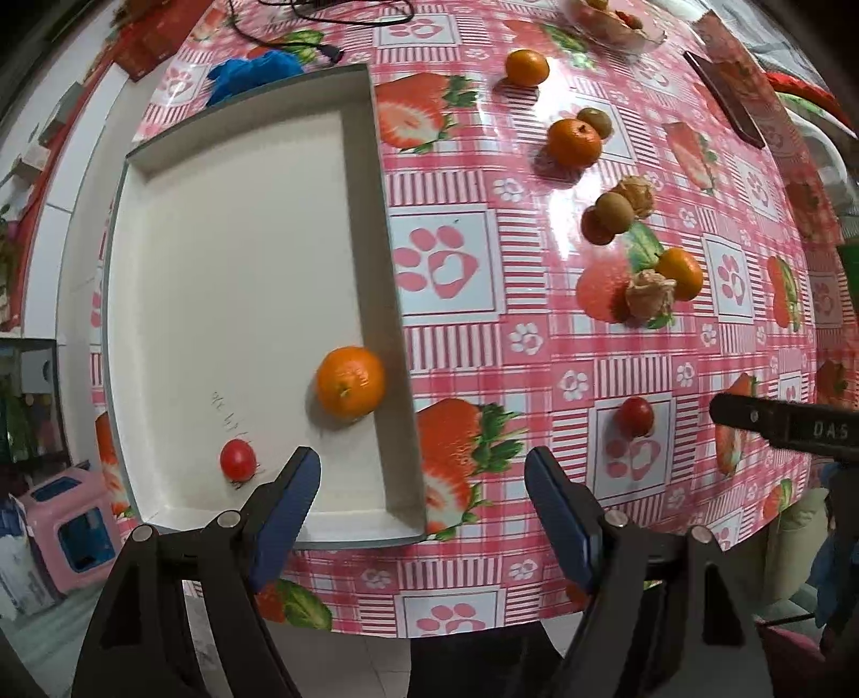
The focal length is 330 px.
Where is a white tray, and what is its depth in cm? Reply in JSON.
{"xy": [248, 246], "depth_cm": 18.1}
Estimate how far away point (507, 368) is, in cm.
18.3
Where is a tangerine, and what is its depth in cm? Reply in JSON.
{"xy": [574, 142], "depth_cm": 15.5}
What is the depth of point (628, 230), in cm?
18.2
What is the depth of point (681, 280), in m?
0.155
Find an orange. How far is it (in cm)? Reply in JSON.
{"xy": [350, 376], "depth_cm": 15.4}
